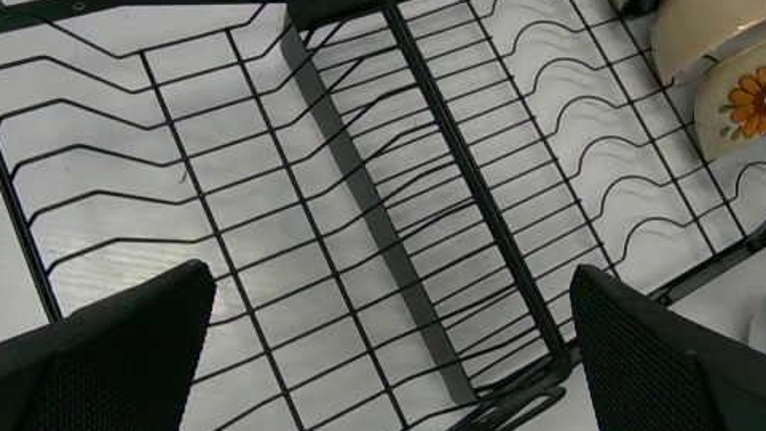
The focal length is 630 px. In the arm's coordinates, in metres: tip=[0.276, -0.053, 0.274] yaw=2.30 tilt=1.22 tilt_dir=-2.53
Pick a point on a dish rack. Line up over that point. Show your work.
Dish rack: at (393, 144)
Where the gripper would land: (277, 353)
Error right in the image ≈ 0.068 m
Error up in the image ≈ 0.148 m
Image right, in the arm's axes = (cos(yaw), sin(yaw)) = (cos(2.30), sin(2.30)) = (-0.666, 0.746)
Image up, in the arm's axes = (-sin(yaw), cos(yaw)) = (-0.746, -0.666)
Move = error right × image right + error up × image up = 0.068 × (-0.666, 0.746) + 0.148 × (-0.746, -0.666) = (-0.156, -0.048) m
Goal = tip + move = (0.276, -0.053) + (-0.156, -0.048) = (0.120, -0.101) m
Distance to move = √((-0.156)² + (-0.048)²) = 0.163 m
Lined up already (within 0.02 m)? 0.163 ≥ 0.02, so no
